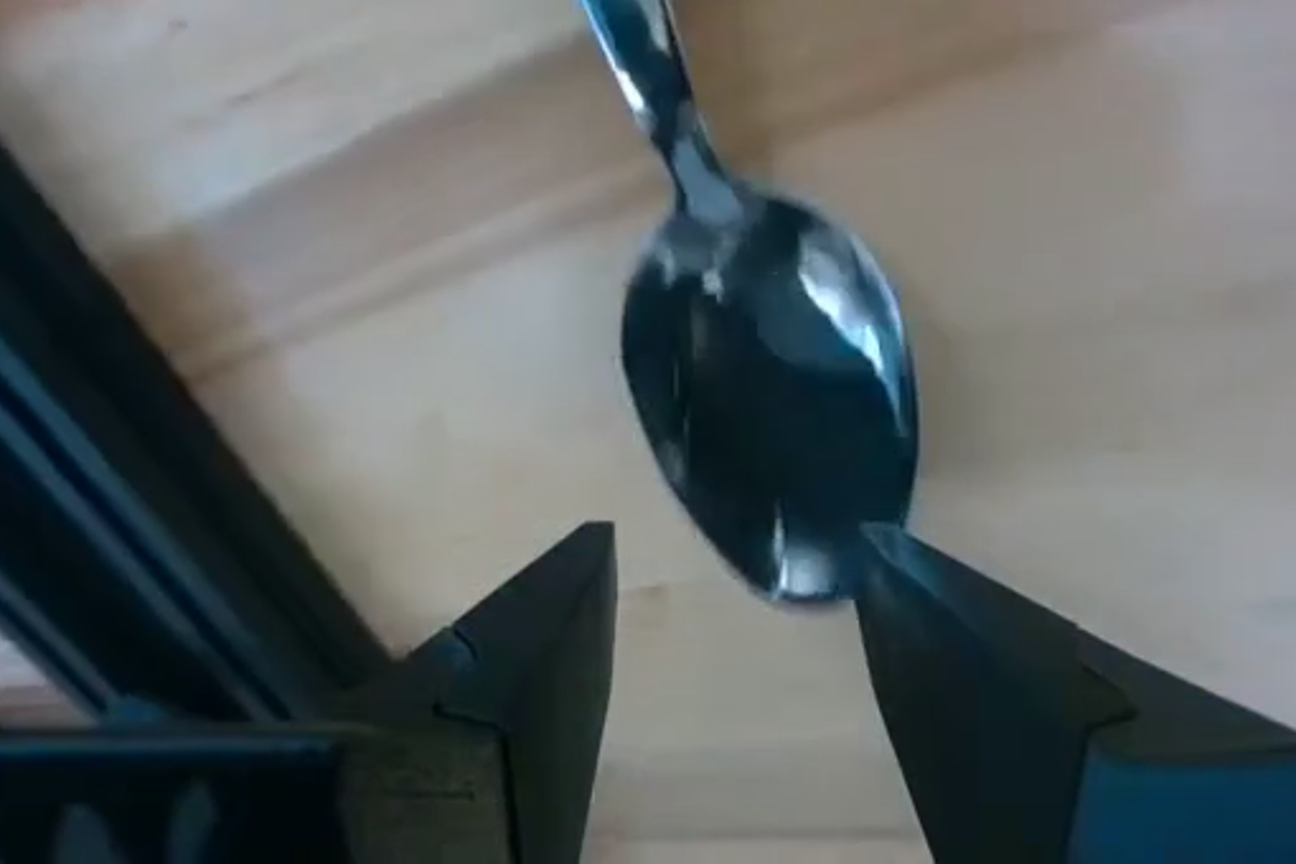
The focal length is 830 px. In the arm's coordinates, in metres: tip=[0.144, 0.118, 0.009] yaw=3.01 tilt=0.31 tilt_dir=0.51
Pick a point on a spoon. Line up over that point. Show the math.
Spoon: pixel (766, 351)
Where the gripper would land: (745, 534)
Error right in the picture ≈ 0.001 m
Error up in the picture ≈ 0.026 m
Picture right, in the arm's axes = (cos(yaw), sin(yaw)) = (cos(3.01), sin(3.01)) = (-0.991, 0.131)
Picture up, in the arm's axes = (-sin(yaw), cos(yaw)) = (-0.131, -0.991)
Move = error right * picture right + error up * picture up = 0.001 * (-0.991, 0.131) + 0.026 * (-0.131, -0.991) = (-0.004, -0.026) m
Target = tip + move = (0.144, 0.118) + (-0.004, -0.026) = (0.140, 0.092) m
Distance to move = sqrt((-0.004)^2 + (-0.026)^2) = 0.026 m
Lined up to begin with (within 0.02 m)? 0.026 >= 0.02, so no
